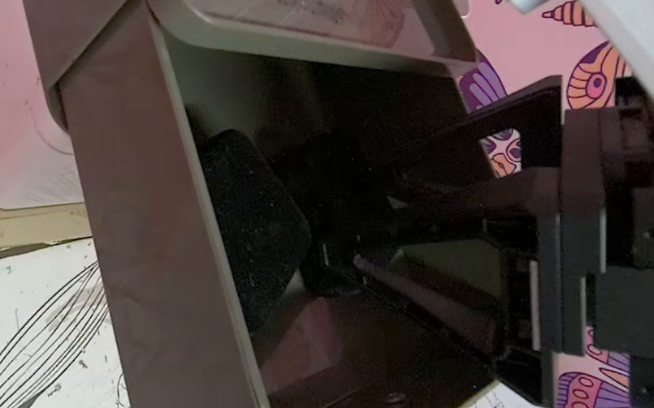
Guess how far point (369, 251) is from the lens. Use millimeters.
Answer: approx. 259mm
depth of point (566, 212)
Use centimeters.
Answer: approx. 19.9cm
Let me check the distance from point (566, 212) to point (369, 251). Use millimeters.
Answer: approx. 81mm
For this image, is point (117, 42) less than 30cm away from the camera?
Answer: yes
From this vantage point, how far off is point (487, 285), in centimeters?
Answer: approx. 24.0cm
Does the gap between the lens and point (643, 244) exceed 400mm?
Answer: no
